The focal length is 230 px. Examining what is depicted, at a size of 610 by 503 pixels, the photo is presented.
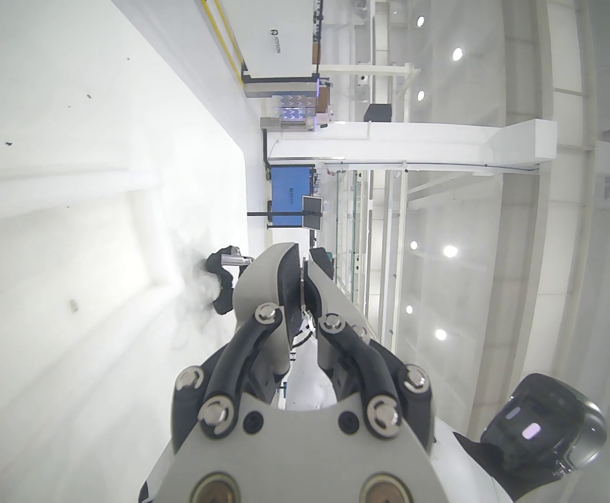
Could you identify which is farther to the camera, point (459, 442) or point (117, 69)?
point (459, 442)

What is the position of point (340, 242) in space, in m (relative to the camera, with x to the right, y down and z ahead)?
(1.054, -0.412, 5.773)

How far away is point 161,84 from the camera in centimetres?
32.9

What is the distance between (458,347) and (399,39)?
6.16 metres

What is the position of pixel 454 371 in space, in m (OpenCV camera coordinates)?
(3.103, 2.232, 4.377)

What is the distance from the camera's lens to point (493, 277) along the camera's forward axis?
12.809ft

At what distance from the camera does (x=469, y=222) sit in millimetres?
4099

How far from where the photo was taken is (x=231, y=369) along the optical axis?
71mm

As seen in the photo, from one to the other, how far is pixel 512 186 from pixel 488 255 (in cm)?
127.1

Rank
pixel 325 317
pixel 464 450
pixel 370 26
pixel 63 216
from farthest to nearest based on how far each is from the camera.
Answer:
pixel 370 26
pixel 464 450
pixel 63 216
pixel 325 317

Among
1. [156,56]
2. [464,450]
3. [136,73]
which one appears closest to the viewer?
[136,73]

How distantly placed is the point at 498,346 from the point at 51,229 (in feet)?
18.41

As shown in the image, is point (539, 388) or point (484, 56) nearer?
point (539, 388)

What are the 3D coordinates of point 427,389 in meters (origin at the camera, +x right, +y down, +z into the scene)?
(0.040, 0.040, 0.068)

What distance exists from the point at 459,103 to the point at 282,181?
11.175ft

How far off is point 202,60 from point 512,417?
2.90 m

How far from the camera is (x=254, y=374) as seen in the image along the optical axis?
0.08m

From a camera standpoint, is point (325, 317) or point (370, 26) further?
point (370, 26)

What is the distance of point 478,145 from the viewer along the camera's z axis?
3.59 m

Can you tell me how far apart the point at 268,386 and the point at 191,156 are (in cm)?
47.2

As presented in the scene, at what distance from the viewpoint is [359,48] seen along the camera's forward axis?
161.73 inches

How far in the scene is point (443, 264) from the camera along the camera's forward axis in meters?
4.52

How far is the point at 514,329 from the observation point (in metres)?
3.87
